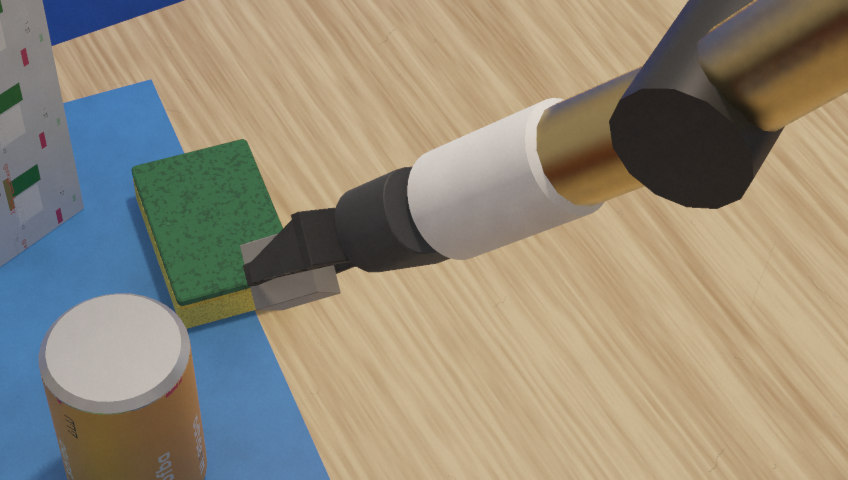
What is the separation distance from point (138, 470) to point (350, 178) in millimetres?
275

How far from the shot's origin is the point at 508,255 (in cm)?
106.7

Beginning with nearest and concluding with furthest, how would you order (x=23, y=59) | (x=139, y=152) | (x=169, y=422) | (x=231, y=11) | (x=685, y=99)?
(x=685, y=99)
(x=169, y=422)
(x=23, y=59)
(x=139, y=152)
(x=231, y=11)

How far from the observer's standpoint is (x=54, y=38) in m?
1.406

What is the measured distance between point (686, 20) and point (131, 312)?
1.193 ft

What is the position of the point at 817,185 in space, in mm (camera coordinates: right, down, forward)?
(242, -33, 1106)

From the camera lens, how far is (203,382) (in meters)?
1.004

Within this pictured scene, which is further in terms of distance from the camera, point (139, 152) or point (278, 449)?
point (139, 152)

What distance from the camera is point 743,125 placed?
615mm

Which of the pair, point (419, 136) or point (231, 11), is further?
point (231, 11)

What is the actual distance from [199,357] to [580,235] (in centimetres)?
23.9

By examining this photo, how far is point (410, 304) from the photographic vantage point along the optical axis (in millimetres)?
1042

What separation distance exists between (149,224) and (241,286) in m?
0.075

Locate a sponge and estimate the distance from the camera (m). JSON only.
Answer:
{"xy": [205, 226], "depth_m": 1.042}

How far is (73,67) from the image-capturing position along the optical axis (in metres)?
1.168

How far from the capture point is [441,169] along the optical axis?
0.722 meters

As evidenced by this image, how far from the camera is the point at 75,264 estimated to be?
3.473 feet

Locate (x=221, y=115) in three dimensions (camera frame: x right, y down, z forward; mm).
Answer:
(-128, -79, 1140)
